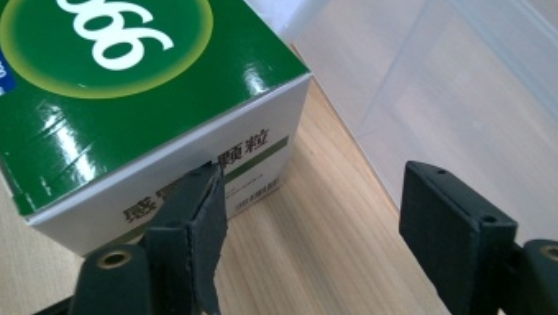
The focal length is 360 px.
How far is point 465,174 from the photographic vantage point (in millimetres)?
176

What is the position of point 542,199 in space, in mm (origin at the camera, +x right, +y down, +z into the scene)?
(132, 21, 175)

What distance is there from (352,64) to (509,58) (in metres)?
0.104

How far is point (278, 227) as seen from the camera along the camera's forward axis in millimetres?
153

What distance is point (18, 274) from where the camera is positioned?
0.134 m

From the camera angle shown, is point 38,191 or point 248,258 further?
point 248,258

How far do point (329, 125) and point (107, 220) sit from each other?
125mm

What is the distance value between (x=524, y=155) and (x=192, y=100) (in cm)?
18.0

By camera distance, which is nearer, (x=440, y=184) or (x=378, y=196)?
(x=440, y=184)

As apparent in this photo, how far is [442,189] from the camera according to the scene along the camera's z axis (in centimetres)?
7.9

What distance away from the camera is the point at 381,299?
14.4 cm

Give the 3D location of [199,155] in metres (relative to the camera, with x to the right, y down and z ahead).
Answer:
(-0.017, -0.001, 0.079)

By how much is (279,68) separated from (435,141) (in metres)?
0.124

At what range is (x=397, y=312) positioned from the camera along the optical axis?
14.2 centimetres

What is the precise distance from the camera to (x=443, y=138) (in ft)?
0.606

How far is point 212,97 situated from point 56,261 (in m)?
0.100

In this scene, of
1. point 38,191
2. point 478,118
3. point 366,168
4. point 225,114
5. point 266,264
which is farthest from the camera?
point 478,118

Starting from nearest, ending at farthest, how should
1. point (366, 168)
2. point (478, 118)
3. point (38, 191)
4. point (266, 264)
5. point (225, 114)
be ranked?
point (38, 191)
point (225, 114)
point (266, 264)
point (366, 168)
point (478, 118)

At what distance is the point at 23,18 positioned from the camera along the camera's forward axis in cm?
9.8

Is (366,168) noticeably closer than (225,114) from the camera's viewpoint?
No

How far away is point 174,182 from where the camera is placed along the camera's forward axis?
3.20 inches

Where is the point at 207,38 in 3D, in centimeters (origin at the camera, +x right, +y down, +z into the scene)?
(-2.0, -3.3, 10.1)

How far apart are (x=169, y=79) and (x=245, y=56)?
0.82 inches
